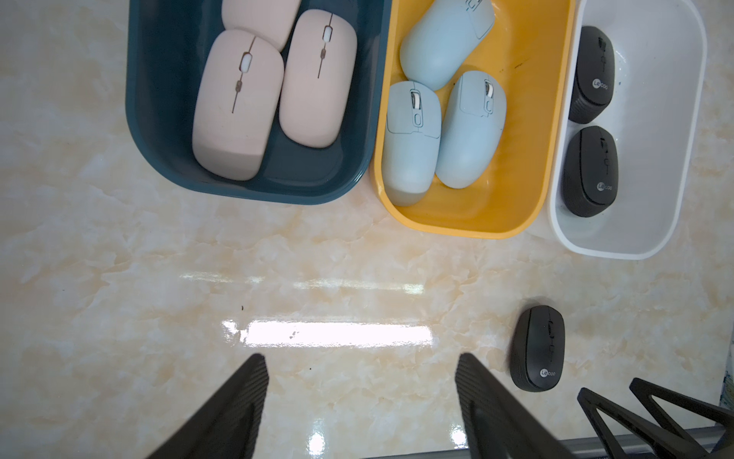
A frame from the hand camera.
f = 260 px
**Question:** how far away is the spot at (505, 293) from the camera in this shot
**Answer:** Roughly 310mm.

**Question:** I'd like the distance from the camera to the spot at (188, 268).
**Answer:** 237mm or so.

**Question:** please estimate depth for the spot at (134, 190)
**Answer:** The depth is 224mm.

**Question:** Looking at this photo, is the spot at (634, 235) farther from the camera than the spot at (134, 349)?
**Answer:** yes

